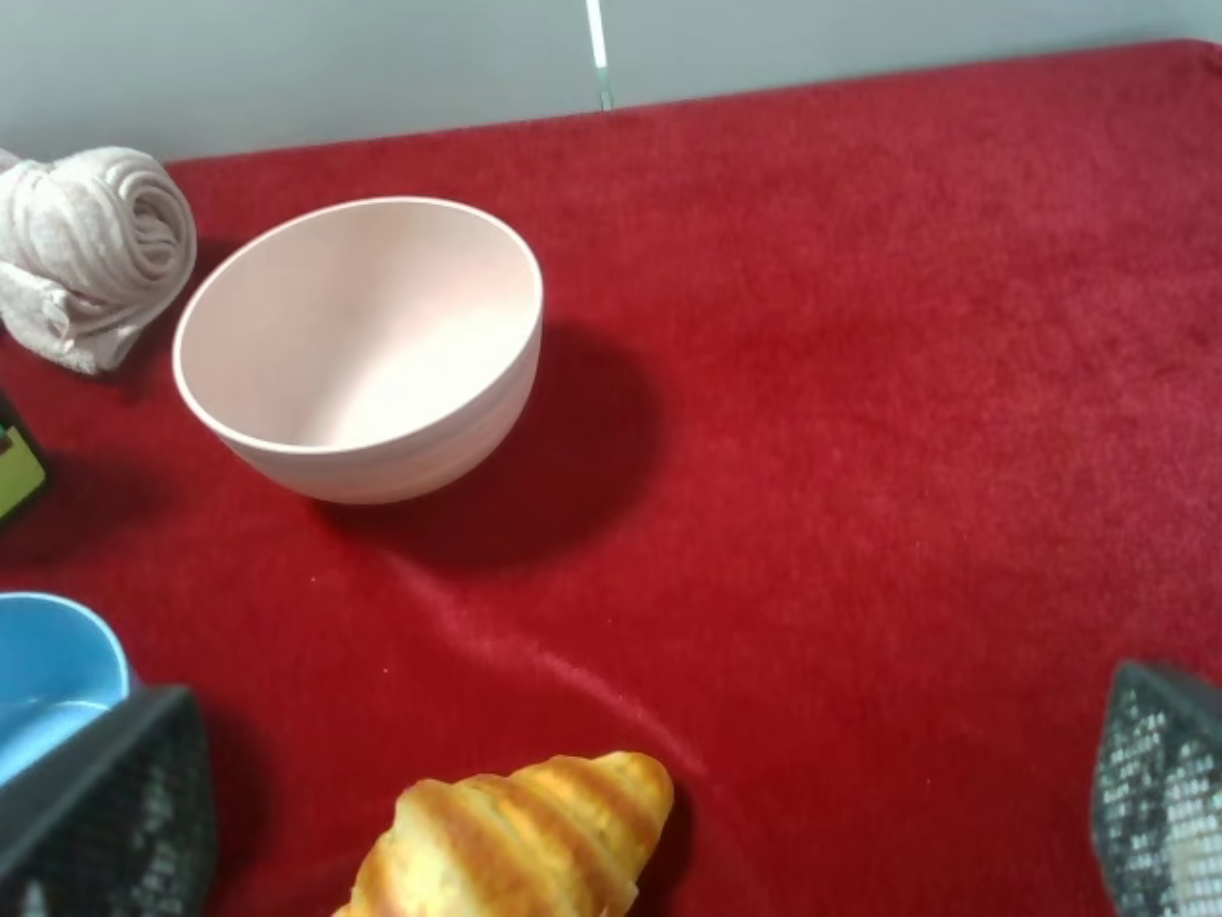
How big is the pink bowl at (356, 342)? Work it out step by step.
Physical size ≈ 14.6 cm
Opposite edges: (172, 350), (539, 350)
Size in pixels = 539 − 172 = 367 px
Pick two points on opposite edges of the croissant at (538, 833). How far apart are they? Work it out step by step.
Physical size ≈ 8.7 cm
Opposite edges: (384, 833), (661, 833)
Size in pixels = 661 − 384 = 277 px
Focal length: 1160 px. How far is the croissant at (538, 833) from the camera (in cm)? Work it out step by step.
Depth = focal length × physical size ÷ size in pixels = 1160 × 8.7 ÷ 277 = 36.4 cm
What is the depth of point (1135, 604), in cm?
43.1
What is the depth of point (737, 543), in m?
0.47
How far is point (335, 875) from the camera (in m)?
0.39
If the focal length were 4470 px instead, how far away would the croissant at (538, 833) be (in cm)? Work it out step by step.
Depth = focal length × physical size ÷ size in pixels = 4470 × 8.7 ÷ 277 = 140.4 cm
